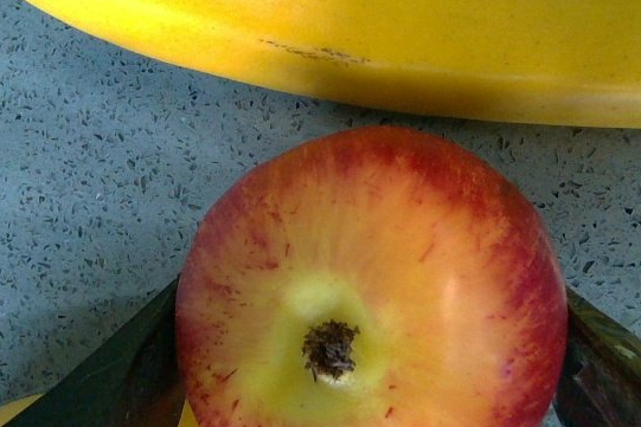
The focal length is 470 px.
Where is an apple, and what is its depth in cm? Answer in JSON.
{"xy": [372, 305], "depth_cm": 6.6}
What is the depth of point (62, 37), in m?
0.162
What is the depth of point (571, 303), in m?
0.086
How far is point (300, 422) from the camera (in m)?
0.067
